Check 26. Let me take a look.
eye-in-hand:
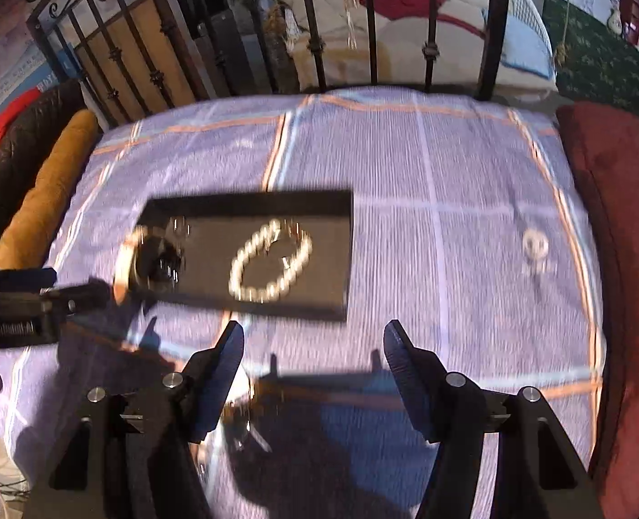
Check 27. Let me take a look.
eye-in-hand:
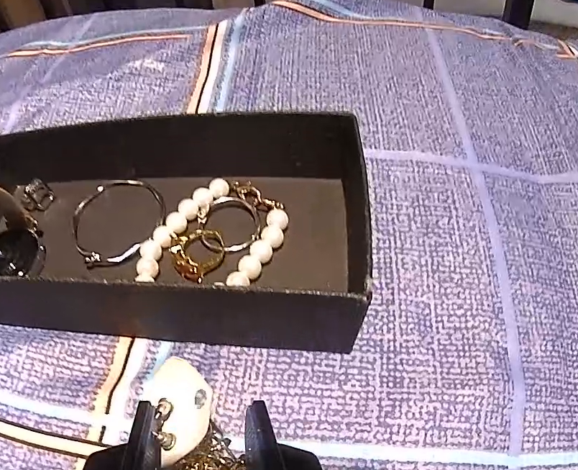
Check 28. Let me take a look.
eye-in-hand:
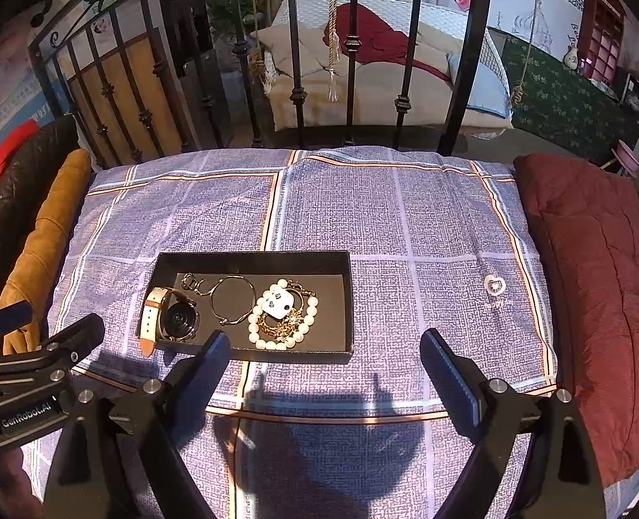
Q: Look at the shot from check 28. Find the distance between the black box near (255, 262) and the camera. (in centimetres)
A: 25.4 centimetres
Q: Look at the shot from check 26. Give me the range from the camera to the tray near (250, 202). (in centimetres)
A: 23.1 centimetres
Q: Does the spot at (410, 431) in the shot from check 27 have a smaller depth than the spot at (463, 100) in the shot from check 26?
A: Yes
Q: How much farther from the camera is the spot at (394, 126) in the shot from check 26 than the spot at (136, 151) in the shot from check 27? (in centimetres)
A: 7.6 centimetres
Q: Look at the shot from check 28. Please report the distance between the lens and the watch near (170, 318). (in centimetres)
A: 24.0 centimetres
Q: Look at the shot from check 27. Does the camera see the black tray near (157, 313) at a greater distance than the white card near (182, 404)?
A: Yes
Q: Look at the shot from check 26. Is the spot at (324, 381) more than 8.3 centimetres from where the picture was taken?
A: Yes
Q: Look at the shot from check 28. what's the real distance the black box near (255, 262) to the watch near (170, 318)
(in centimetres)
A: 11.1 centimetres
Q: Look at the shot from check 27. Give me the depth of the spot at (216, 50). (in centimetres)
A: 29.7 centimetres
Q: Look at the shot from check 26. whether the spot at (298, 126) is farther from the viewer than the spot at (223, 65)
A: No
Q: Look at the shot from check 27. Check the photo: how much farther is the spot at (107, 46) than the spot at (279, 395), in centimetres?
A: 16.9 centimetres
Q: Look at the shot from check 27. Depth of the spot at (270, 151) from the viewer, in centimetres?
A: 21.3 centimetres
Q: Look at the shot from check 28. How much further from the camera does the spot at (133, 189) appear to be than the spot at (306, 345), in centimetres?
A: 13.7 centimetres
